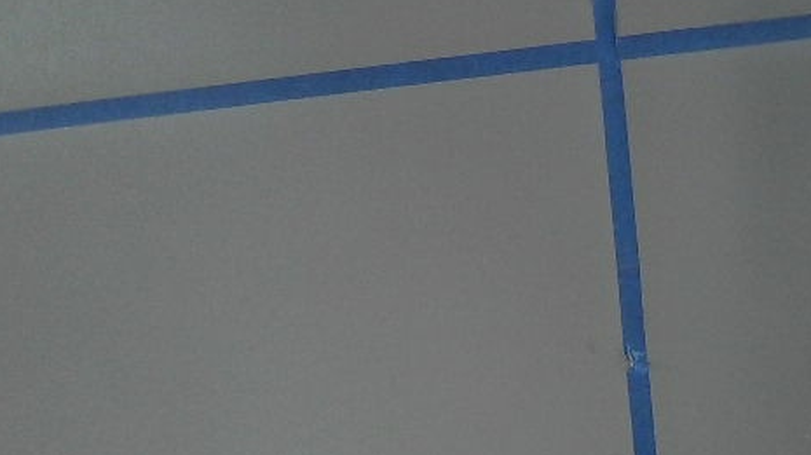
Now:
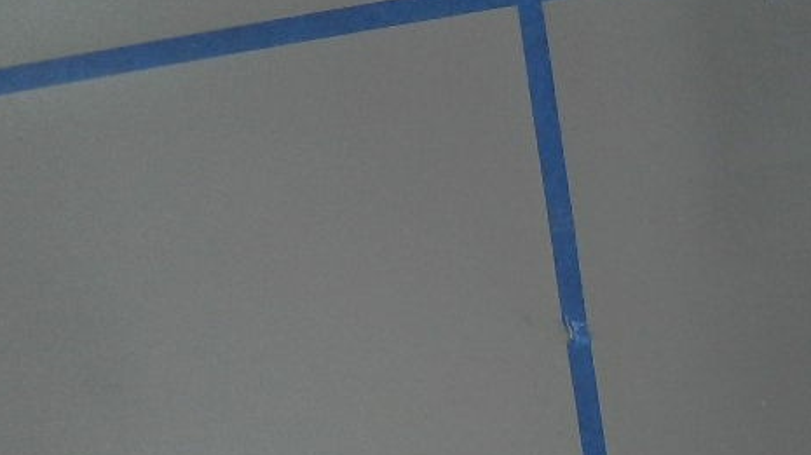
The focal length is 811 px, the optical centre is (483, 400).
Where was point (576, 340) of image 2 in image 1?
[635, 369]
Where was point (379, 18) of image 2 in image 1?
[473, 69]
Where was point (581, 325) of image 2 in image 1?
[641, 354]
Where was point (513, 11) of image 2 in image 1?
[594, 68]
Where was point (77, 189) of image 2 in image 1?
[188, 207]
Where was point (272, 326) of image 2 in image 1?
[356, 341]
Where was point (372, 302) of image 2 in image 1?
[449, 324]
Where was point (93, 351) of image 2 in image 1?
[190, 355]
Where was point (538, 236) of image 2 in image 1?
[605, 271]
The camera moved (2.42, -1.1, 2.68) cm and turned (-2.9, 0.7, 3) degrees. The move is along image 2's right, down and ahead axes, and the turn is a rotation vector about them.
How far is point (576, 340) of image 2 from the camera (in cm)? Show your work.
Match in image 1: (635, 369)
Lens distortion: small
Corrected for the turn = (635, 369) rotated by (2.9, -0.7, -3) degrees = (622, 320)
Disparity in x = 622 - 576 = 46 px
Pixels from centre = 622 - 483 = 139 px
Depth = (focal length × move right - pixels from centre × move ahead) / disparity = (811 × 2.42 - 139 × 2.68) / 46 = (1962.62 - 372.52) / 46 = 1590.1 / 46 = 34.6 cm
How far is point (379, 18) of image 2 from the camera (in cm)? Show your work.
Match in image 1: (473, 69)
Lens distortion: small
Corrected for the turn = (473, 69) rotated by (2.9, -0.7, -3) degrees = (444, 21)
Disparity in x = 444 - 379 = 65 px
Pixels from centre = 444 - 483 = -39 px
Depth = (focal length × move right - pixels from centre × move ahead) / disparity = (811 × 2.42 - (-39) × 2.68) / 65 = (1962.62 - (-104.52)) / 65 = 2067.14 / 65 = 31.8 cm
